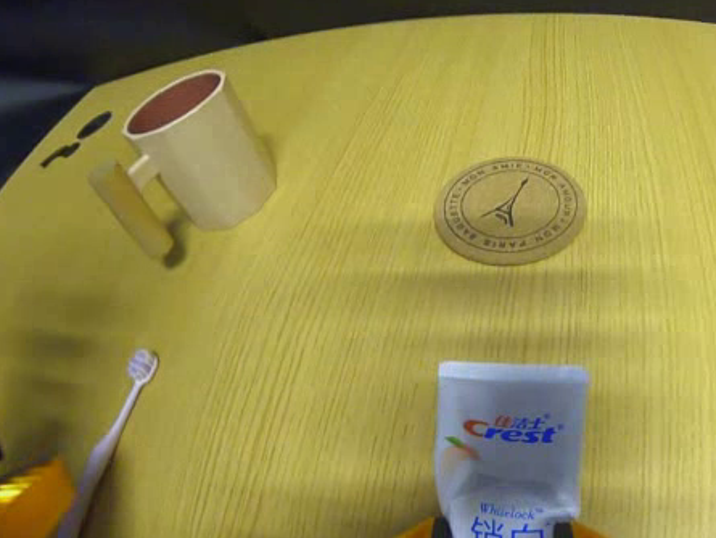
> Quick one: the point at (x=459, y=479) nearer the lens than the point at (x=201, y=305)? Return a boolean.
true
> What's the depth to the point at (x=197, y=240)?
367 mm
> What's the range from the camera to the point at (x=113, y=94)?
653 mm
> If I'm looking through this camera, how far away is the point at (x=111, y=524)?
245 mm
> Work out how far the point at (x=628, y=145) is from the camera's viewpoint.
306 mm
